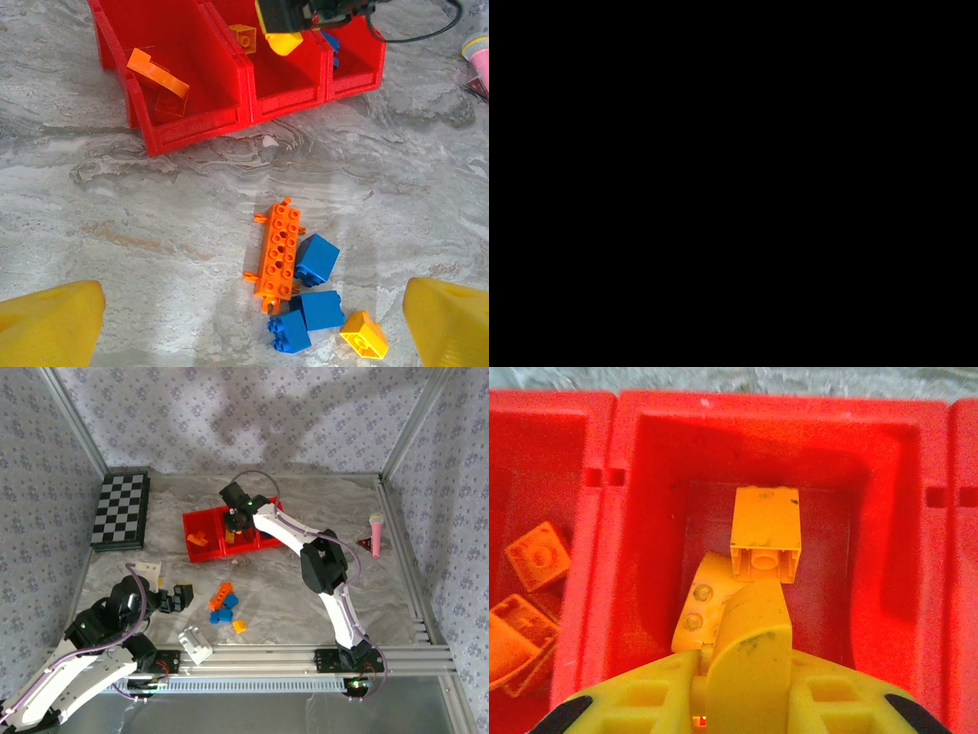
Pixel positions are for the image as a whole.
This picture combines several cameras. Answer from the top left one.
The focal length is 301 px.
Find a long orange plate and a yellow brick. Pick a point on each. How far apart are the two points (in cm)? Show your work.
Long orange plate: at (279, 257), depth: about 29.9 cm
Yellow brick: at (364, 334), depth: about 27.6 cm
Difference across the image: about 10.2 cm
Depth difference = 29.9 - 27.6 = 2.3 cm
Straight-line distance = sqrt(difference across the image^2 + depth difference^2) = sqrt(10.2^2 + 2.3^2) = 10.5 cm
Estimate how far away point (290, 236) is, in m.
0.313
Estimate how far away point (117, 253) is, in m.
0.275
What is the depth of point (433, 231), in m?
0.397
